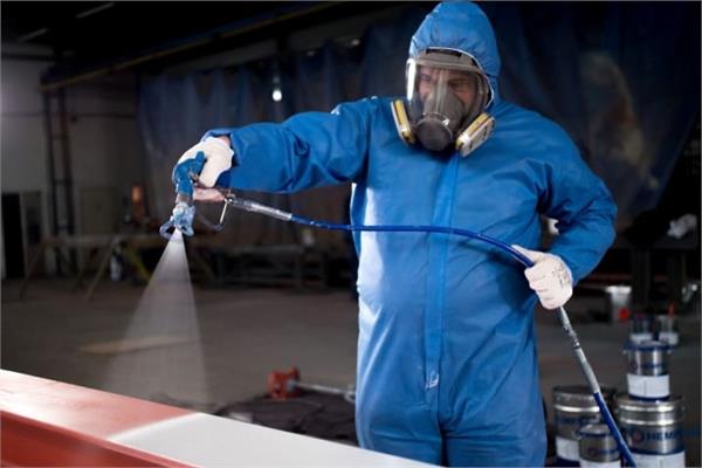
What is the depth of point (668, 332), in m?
5.74
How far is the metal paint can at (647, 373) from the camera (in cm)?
308.8
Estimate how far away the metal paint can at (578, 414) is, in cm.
315.8
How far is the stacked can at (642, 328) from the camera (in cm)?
519.9
